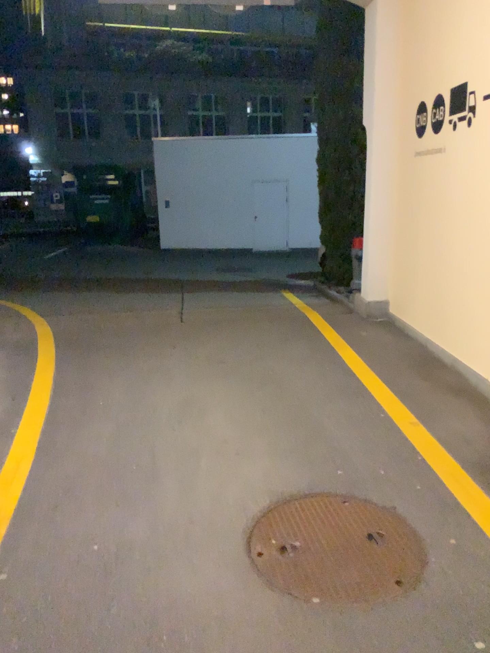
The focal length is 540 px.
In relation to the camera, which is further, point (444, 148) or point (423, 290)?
point (423, 290)

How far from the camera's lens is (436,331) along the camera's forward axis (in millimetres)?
4715

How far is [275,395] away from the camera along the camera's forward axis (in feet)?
13.0

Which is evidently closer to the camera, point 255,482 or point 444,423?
point 255,482

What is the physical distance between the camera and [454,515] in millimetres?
2477

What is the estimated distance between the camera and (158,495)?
8.87 ft

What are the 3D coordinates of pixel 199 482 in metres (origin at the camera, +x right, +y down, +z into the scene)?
(-0.23, 0.85, 2.82)

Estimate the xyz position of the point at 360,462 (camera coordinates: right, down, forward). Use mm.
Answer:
(643, 790, 2988)

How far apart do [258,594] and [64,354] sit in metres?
3.45

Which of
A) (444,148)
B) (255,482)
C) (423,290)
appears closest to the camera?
(255,482)

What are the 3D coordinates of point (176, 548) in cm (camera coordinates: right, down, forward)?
(-29, 98, 230)

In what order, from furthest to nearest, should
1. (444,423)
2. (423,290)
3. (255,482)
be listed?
(423,290) > (444,423) > (255,482)

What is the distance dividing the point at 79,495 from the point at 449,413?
2.38 metres

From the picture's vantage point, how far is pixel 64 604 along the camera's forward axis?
199cm

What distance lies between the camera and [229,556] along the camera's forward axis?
2240 mm

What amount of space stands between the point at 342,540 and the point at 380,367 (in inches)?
90.9

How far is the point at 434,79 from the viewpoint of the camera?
14.9 ft

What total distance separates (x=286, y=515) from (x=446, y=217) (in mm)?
3046

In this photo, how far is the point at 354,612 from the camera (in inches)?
75.9

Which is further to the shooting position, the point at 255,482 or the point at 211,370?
the point at 211,370

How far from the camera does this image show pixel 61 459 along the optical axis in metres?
3.08

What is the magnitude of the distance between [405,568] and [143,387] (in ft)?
8.20

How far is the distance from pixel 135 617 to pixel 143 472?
1.04m
